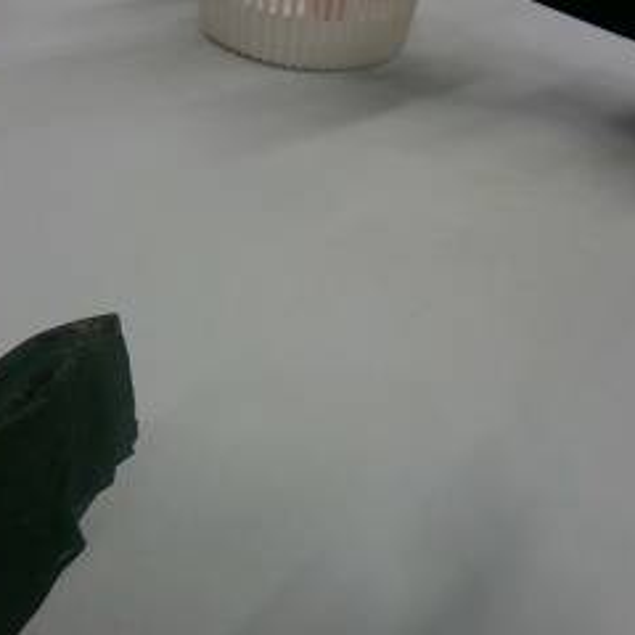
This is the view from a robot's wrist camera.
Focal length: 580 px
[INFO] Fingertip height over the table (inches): 2.3
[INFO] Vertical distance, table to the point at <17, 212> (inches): 0.0
